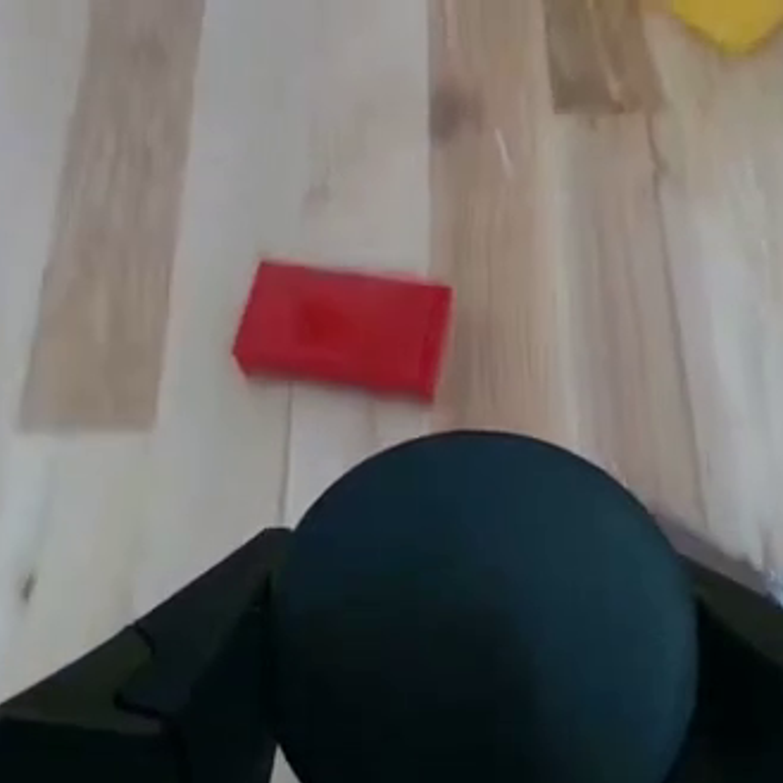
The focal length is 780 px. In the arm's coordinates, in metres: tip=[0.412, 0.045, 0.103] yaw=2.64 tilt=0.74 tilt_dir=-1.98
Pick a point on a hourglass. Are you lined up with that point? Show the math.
Hourglass: pixel (481, 605)
Spot straight below the gripper: (456, 562)
Error right in the image ≈ 0.002 m
Error up in the image ≈ -0.010 m
Image right, in the arm's axes = (cos(yaw), sin(yaw)) = (cos(2.64), sin(2.64)) = (-0.877, 0.481)
Image up, in the arm's axes = (-sin(yaw), cos(yaw)) = (-0.481, -0.877)
Move = error right · image right + error up · image up = 0.002 · (-0.877, 0.481) + (-0.010) · (-0.481, -0.877) = (0.003, 0.010) m
Goal = tip + move = (0.412, 0.045) + (0.003, 0.010) = (0.415, 0.055) m
Distance to move = √(0.003² + 0.010²) = 0.010 m
Lined up (within 0.02 m)? 0.010 < 0.02, so yes
